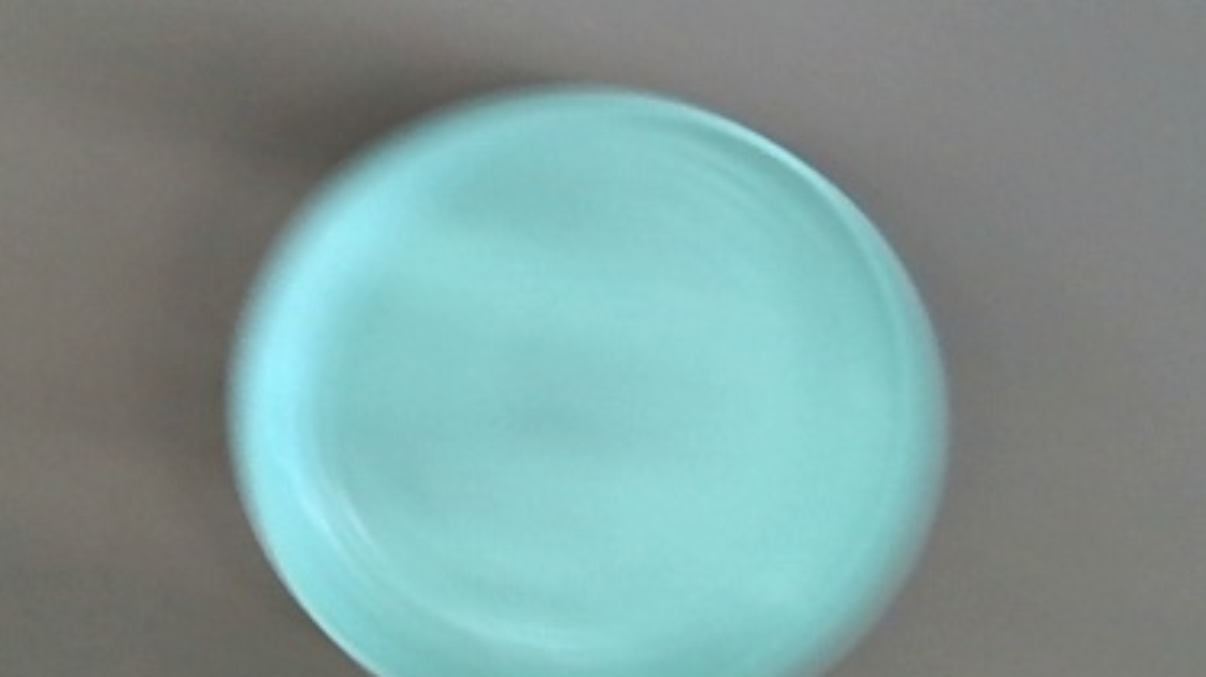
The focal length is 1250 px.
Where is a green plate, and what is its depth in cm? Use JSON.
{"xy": [591, 417], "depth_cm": 37.2}
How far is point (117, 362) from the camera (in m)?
0.380
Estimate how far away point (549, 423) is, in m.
0.373
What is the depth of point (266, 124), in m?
0.359
